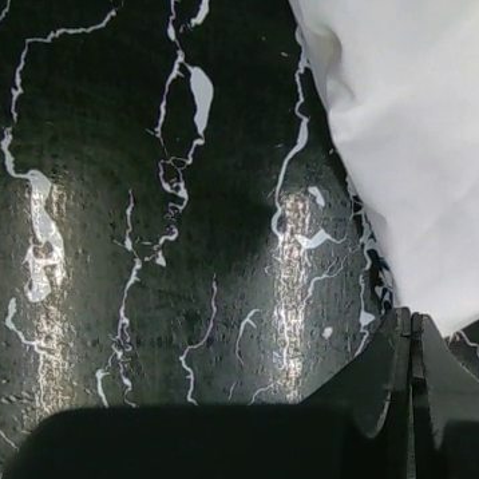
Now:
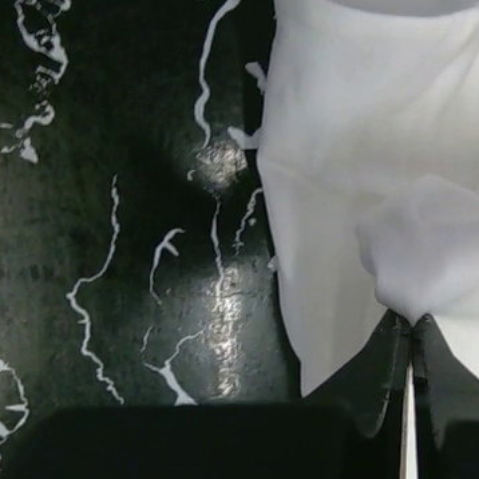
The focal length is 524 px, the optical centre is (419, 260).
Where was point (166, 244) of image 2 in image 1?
[248, 320]
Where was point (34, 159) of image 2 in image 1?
[163, 264]
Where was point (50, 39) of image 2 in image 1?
[178, 184]
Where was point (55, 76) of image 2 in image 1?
[180, 208]
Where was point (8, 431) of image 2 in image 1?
hidden
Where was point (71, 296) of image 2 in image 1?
[182, 358]
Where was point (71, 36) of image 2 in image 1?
[191, 180]
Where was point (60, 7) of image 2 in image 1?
[186, 162]
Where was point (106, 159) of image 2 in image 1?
[209, 261]
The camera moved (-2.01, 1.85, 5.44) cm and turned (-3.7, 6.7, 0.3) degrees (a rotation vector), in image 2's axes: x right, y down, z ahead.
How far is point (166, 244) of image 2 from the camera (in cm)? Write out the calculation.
Same point in image 1: (248, 320)
Lens distortion: small
Without the rotation = (248, 320) rotated by (3.7, -6.7, -0.3) degrees = (179, 289)
Parallax in y = 289 − 244 = 45 px
Pixels from centre = 289 − 260 = 29 px
Depth = (focal length × move down − pixels from centre × move ahead) / parallax = (524 × 1.85 − 29 × 5.44) / 45 = (969.4 − 157.76) / 45 = 811.64 / 45 = 18.0 cm
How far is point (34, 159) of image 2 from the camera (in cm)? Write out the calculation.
Same point in image 1: (163, 264)
Lens distortion: too large to triangulate
Estimated depth ≈ 15.5 cm
